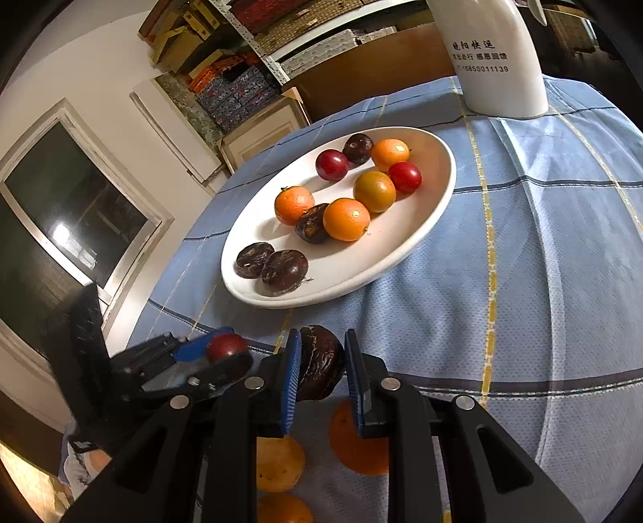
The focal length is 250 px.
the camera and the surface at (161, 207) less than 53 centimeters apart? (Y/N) N
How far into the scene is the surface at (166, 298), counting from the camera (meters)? 0.397 meters
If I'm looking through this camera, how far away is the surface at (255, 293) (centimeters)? 20.8 centimeters
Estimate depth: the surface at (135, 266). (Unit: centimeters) 106.7 centimeters
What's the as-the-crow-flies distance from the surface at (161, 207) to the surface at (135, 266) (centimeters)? 36.4 centimeters
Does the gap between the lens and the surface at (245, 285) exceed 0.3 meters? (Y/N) N
